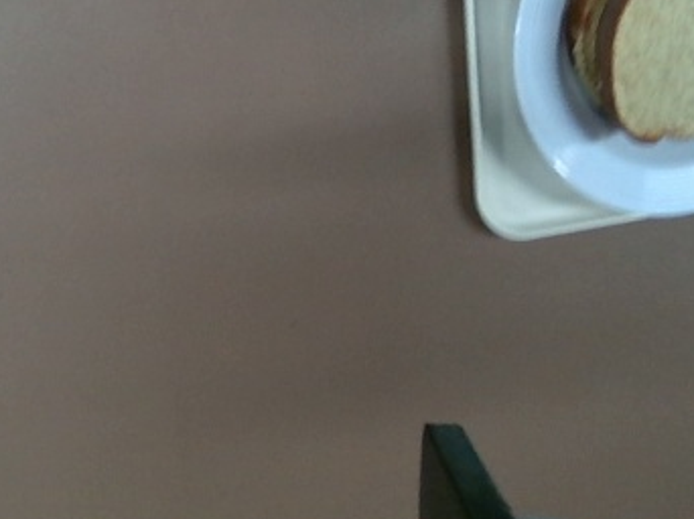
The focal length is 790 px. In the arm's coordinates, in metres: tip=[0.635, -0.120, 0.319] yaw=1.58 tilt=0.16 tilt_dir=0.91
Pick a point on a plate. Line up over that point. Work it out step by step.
Plate: pixel (666, 179)
Where the gripper would land: (155, 174)
Offset right in the image ≈ 0.325 m
Offset up in the image ≈ -0.015 m
Image right, in the arm's axes = (cos(yaw), sin(yaw)) = (cos(1.58), sin(1.58)) = (-0.009, 1.000)
Image up, in the arm's axes = (-sin(yaw), cos(yaw)) = (-1.000, -0.009)
Move = offset right × image right + offset up × image up = 0.325 × (-0.009, 1.000) + (-0.015) × (-1.000, -0.009) = (0.012, 0.325) m
Target = tip + move = (0.635, -0.120) + (0.012, 0.325) = (0.647, 0.205) m
Length of the move = √(0.012² + 0.325²) = 0.325 m
Lined up already (within 0.02 m)? 0.325 ≥ 0.02, so no
